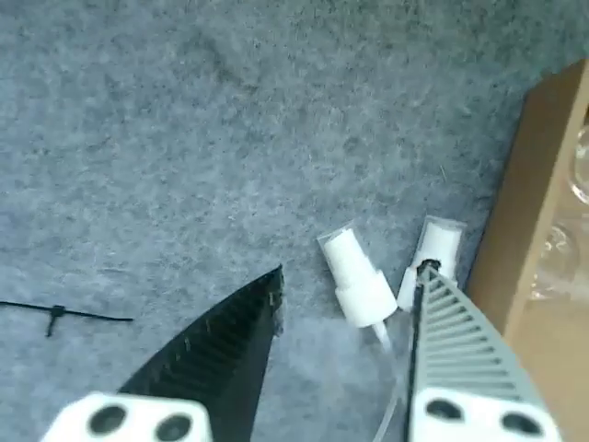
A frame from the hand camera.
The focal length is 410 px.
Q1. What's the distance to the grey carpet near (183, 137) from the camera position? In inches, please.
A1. Approximately 7.2 in

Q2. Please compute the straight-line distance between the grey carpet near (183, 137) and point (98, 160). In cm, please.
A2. Approximately 3.9 cm

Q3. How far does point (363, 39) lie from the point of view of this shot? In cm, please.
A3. Approximately 18.1 cm

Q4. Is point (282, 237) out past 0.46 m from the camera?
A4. No

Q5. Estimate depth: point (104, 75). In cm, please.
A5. Approximately 18.2 cm

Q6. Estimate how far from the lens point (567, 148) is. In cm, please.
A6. Approximately 14.5 cm

